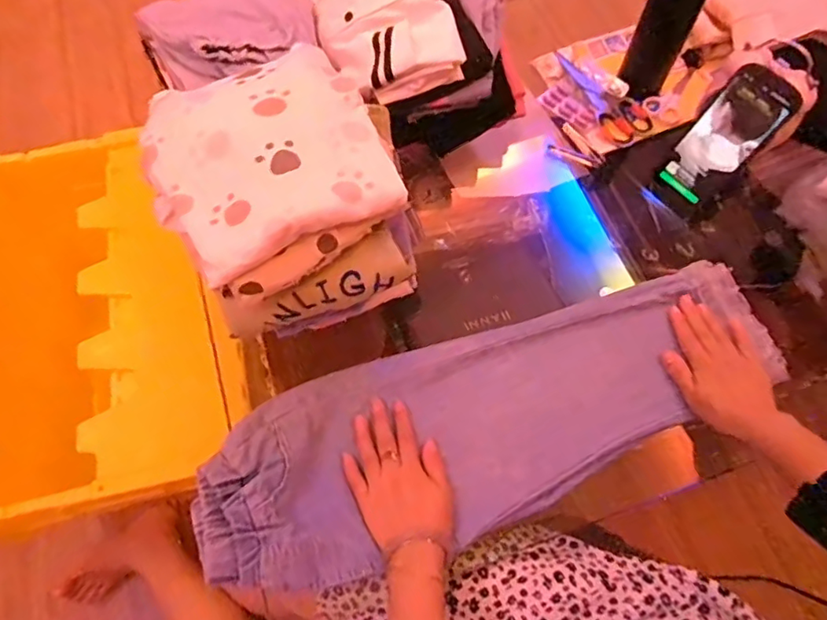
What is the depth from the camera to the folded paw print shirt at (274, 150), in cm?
45.8
